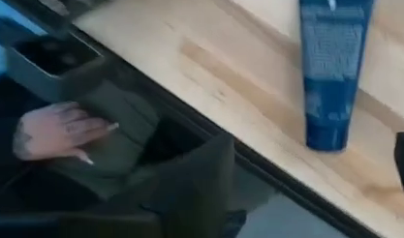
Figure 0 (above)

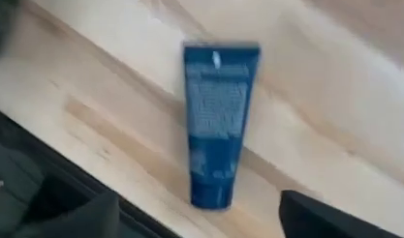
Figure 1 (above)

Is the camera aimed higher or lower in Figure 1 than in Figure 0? higher
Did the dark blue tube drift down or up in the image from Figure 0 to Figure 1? down
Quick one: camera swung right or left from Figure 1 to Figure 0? left
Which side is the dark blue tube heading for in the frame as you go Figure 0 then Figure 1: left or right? left
